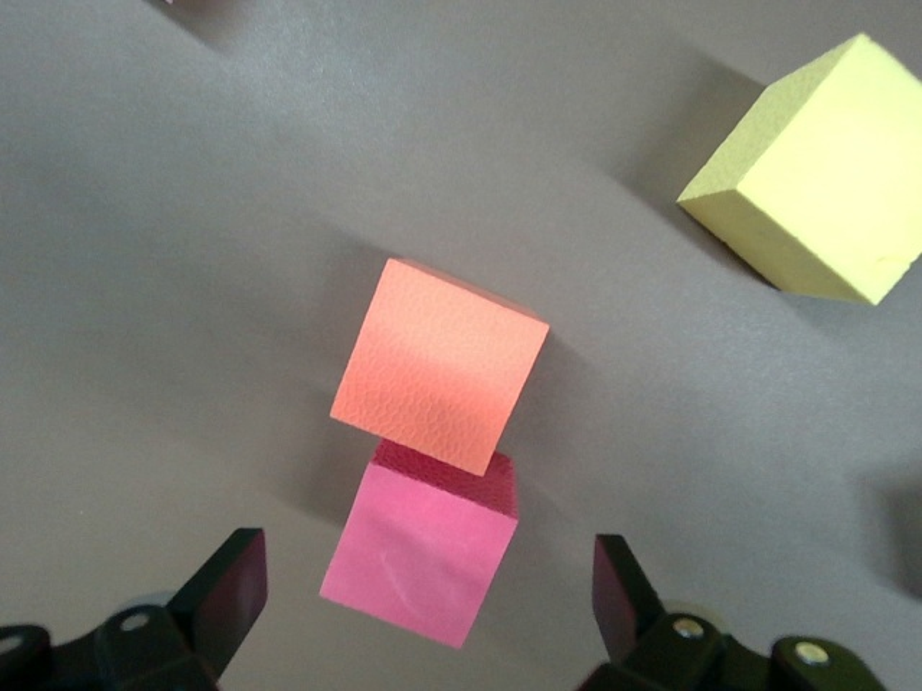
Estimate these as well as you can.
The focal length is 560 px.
Prompt: In the photo, is the yellow block located at (811,187) right or left of the orange block located at (447,351)?
Response: right

Prompt: To land on the yellow block located at (811,187), should the orange block located at (447,351) move up or down on screen?
Response: up

Prompt: The yellow block located at (811,187) is the destination. Which way should the magenta block located at (430,526) be pushed: left or right?
Response: right

